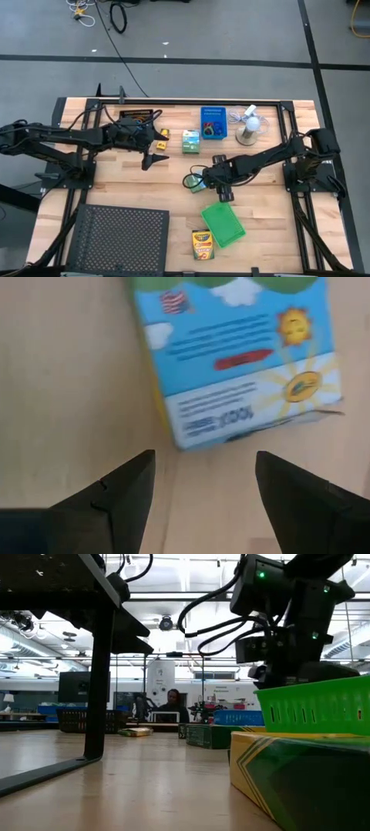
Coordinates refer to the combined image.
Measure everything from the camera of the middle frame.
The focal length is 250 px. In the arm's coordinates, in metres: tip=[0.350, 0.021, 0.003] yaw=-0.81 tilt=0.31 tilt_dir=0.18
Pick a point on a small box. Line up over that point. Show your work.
Small box: pixel (239, 357)
Spot straight below the gripper: (202, 451)
Error right in the picture ≈ 0.007 m
Error up in the picture ≈ 0.042 m
Picture right, in the arm's axes = (cos(yaw), sin(yaw)) = (cos(-0.81), sin(-0.81)) = (0.689, -0.724)
Picture up, in the arm's axes = (-sin(yaw), cos(yaw)) = (0.724, 0.689)
Move = error right × picture right + error up × picture up = 0.007 × (0.689, -0.724) + 0.042 × (0.724, 0.689) = (0.035, 0.024) m
New position = tip + move = (0.350, 0.021) + (0.035, 0.024) = (0.385, 0.045) m
Length of the move = √(0.035² + 0.024²) = 0.042 m
Already lined up (within 0.02 m)? 0.042 ≥ 0.02, so no
